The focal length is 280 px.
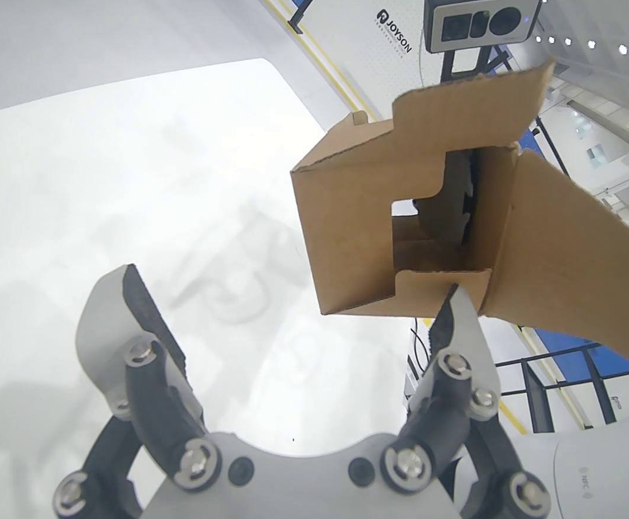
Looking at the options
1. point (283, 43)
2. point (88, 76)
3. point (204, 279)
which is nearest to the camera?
point (204, 279)

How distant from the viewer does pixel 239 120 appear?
443 millimetres

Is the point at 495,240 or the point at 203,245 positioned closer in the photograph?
the point at 495,240

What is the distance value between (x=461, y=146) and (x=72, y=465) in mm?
275

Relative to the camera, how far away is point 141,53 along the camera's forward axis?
119.4cm

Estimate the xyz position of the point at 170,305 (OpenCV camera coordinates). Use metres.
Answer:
(-0.134, 0.043, 0.256)

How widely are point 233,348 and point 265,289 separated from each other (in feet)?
0.28

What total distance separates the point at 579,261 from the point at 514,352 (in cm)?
362.5

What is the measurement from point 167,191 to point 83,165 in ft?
0.26

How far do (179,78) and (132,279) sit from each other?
0.41 meters

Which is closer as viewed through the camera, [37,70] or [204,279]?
[204,279]

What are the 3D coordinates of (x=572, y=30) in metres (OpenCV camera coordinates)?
(4.003, -3.548, 4.135)

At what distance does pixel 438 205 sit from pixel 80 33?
156.9 cm

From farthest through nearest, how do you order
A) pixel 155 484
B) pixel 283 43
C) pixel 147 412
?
1. pixel 283 43
2. pixel 155 484
3. pixel 147 412

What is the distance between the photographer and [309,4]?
2519 millimetres

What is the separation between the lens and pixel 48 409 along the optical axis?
0.16 m

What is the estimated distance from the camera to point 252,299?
327 millimetres

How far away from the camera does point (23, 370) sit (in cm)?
16.4

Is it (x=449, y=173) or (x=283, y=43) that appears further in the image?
(x=283, y=43)

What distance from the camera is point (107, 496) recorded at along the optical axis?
60 millimetres

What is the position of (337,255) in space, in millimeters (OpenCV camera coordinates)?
(11, -2, 131)

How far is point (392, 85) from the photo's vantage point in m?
2.68

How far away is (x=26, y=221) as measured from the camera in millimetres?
199
